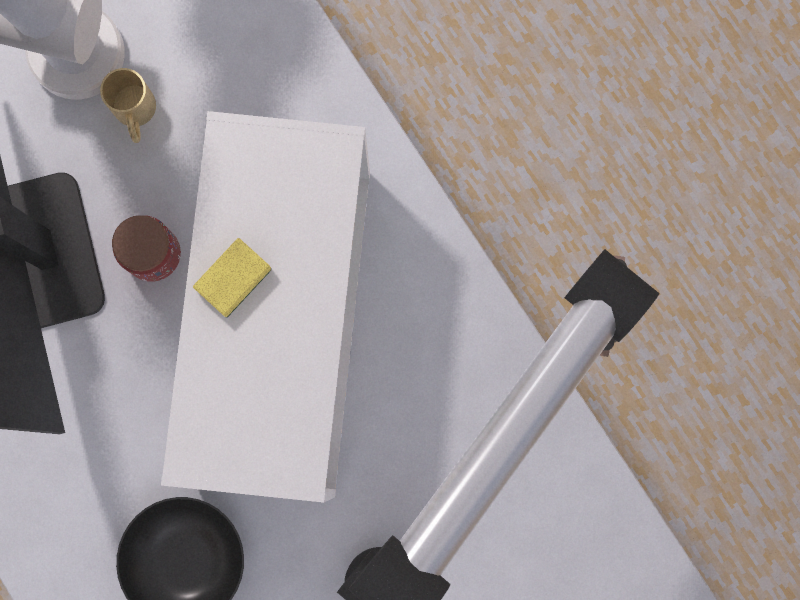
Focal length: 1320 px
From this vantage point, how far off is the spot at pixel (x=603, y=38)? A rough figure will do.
2.8 m
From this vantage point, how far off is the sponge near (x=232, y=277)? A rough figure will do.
1.7 m
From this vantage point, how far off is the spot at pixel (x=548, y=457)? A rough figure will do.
1.9 m
